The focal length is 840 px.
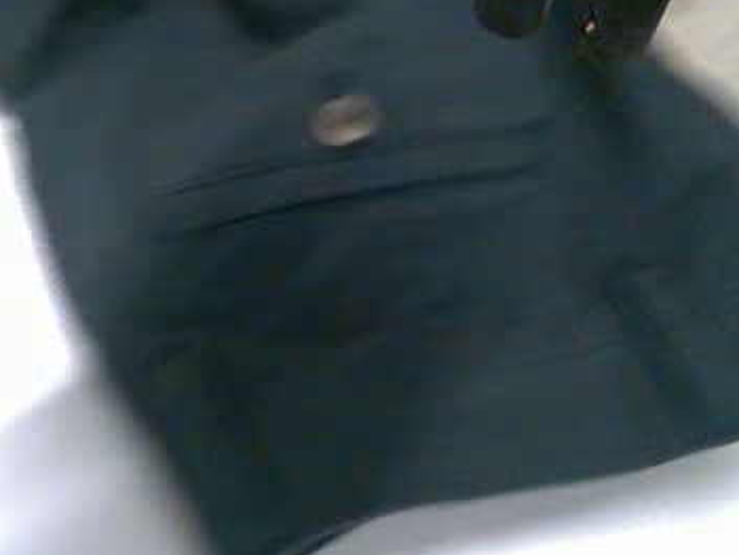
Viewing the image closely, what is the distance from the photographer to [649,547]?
394 mm

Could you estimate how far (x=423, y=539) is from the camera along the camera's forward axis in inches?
14.11

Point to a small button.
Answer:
(345, 123)

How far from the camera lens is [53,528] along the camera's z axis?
12.57 inches

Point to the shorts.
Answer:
[408,262]

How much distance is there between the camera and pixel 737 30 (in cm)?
64.6

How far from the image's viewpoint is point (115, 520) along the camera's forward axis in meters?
0.328

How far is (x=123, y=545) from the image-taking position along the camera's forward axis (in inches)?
12.74

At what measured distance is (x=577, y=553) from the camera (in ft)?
1.246
